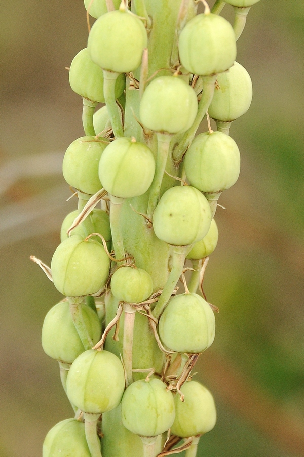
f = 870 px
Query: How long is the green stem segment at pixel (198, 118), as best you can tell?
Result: about 15 mm
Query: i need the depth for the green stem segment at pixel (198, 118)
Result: about 140 mm
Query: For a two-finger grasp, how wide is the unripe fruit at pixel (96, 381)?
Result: about 10 mm
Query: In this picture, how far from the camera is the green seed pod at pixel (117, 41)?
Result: about 131 mm
